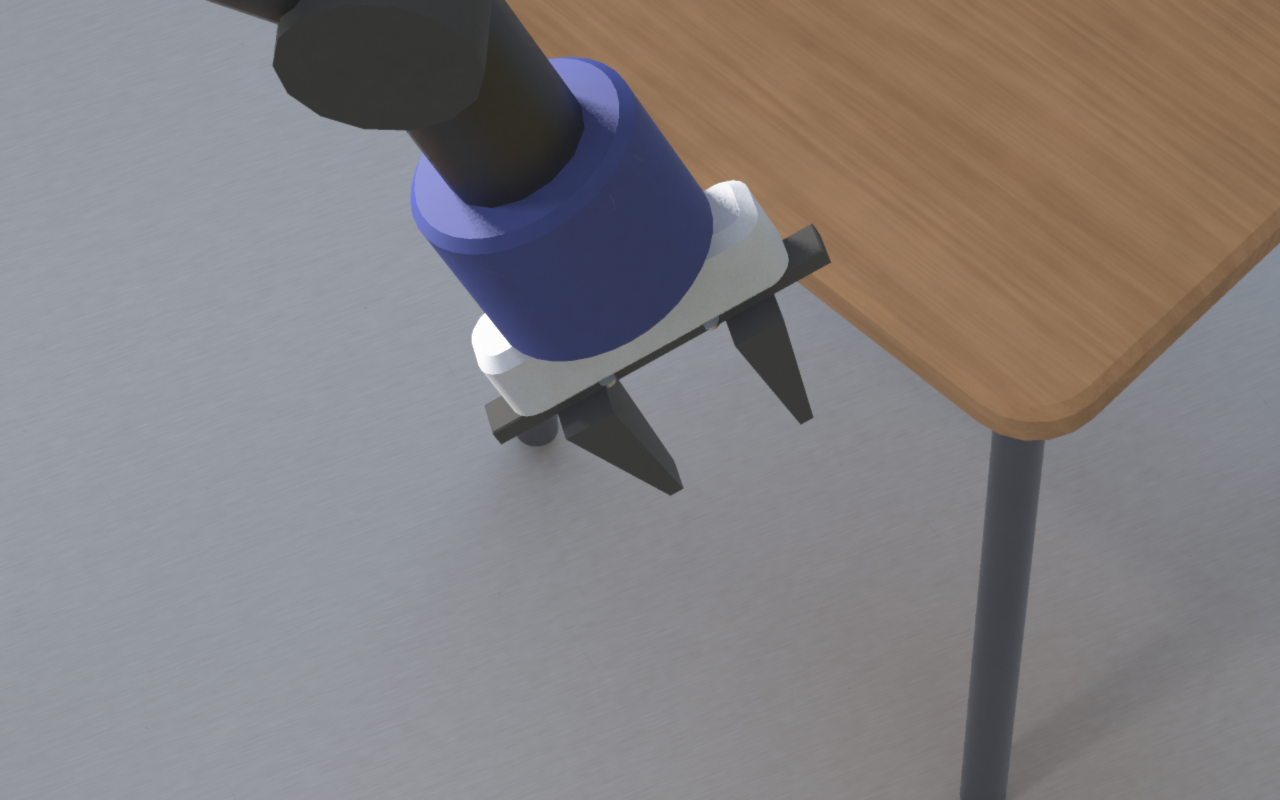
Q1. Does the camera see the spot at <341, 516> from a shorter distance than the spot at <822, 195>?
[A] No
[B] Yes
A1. [A]

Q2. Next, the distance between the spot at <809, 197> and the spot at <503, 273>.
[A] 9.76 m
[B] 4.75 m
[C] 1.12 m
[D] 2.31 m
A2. [C]

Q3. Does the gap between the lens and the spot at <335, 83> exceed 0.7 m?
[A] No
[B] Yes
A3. [B]

